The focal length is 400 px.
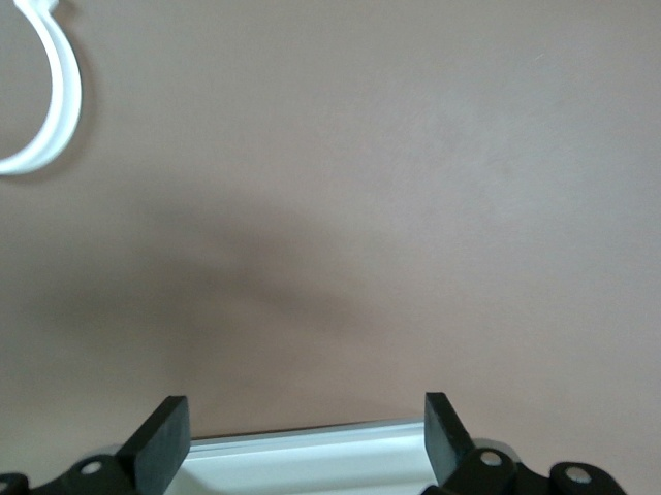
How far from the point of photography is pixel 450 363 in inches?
14.78

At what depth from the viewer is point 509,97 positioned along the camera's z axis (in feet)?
1.085

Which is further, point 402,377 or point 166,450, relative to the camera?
point 402,377

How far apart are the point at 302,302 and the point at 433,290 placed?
121mm

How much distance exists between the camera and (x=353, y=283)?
36.7 centimetres

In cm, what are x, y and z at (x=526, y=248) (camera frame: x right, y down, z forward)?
(17.0, -0.4, 35.2)

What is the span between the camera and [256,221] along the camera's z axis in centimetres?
36.1

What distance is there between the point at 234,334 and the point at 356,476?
0.177 metres

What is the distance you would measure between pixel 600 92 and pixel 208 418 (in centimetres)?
46.3

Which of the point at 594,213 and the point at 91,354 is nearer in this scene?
the point at 594,213

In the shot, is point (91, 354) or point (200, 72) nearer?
point (200, 72)

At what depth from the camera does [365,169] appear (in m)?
0.348

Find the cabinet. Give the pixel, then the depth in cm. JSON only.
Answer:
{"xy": [310, 456], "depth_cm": 37.5}

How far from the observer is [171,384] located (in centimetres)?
39.6

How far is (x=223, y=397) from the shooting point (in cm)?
39.6

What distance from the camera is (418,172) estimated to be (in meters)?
0.346

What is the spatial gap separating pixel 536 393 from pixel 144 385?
15.06 inches

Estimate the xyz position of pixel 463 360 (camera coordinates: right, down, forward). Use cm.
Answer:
(12.1, 10.2, 37.4)
